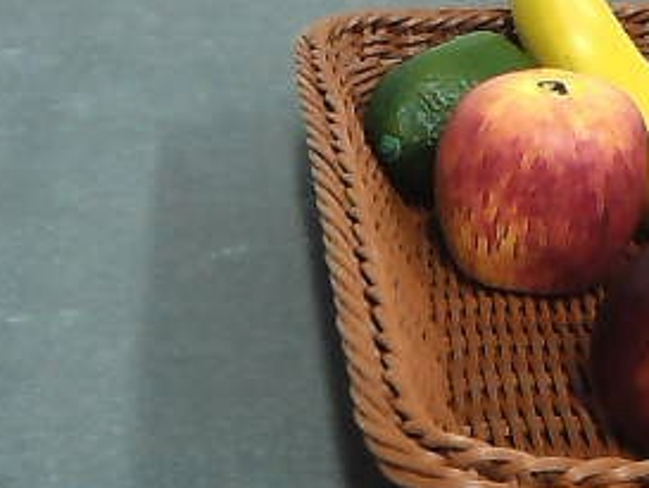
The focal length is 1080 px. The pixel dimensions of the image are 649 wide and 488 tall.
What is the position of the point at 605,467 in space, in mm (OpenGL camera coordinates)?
(56, -45, -215)

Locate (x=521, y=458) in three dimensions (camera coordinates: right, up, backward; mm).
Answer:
(40, -43, -215)

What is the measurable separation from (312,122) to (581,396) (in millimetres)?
125

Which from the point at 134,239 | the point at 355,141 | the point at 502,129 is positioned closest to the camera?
the point at 502,129

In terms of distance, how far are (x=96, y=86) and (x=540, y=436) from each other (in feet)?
1.07

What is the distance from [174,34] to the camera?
24.07 inches

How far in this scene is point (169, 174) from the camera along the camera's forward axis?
462 mm

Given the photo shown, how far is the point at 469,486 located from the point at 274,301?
0.18 m

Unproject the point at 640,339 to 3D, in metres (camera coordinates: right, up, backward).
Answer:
(0.081, -0.025, -0.276)

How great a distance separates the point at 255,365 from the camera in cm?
34.7

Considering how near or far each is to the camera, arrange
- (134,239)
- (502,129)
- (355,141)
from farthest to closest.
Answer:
(134,239) > (355,141) > (502,129)

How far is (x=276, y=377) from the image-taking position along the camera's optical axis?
0.34 meters

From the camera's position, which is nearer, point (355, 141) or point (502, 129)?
point (502, 129)

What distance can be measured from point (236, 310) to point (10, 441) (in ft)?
0.30

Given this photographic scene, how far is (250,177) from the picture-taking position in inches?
18.16

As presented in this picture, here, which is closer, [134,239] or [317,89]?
[317,89]

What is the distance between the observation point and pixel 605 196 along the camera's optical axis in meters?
0.33

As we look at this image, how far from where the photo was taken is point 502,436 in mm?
305

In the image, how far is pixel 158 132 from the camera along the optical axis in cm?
50.0

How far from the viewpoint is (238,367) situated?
347 millimetres

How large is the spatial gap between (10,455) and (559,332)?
6.83 inches

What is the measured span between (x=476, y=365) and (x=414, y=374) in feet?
0.29

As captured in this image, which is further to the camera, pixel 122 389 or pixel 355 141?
pixel 355 141
